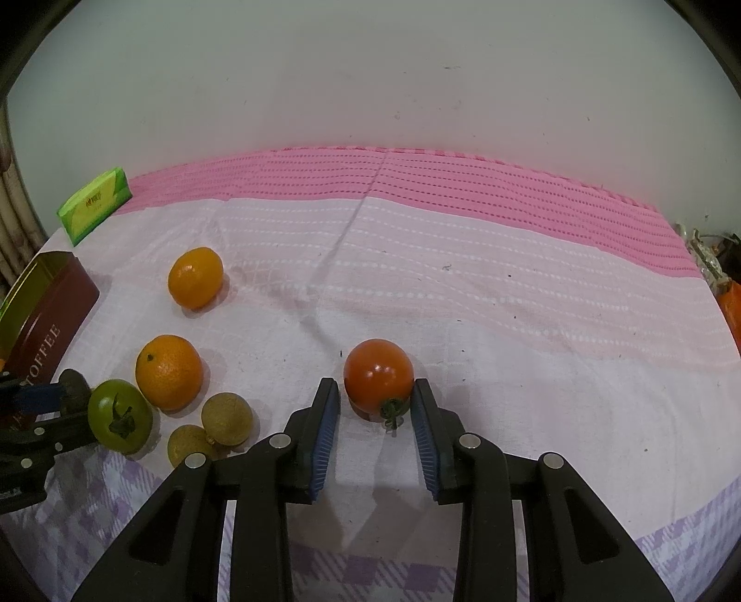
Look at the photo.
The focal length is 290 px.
If the arms must not cross, with one working from the image's left and the other from its right, which object goes to the right arm, the green fruit at (225, 415) or the red tomato at (379, 373)?
Answer: The red tomato
Say the cloth at (554, 312) is blown leftward. Does it drift toward the edge or the middle of the image?
Answer: The middle
If image x increased to the left instead, would the x of the green fruit at (225, 415) minus the x of the red tomato at (379, 373) be positive or negative?
Answer: Positive
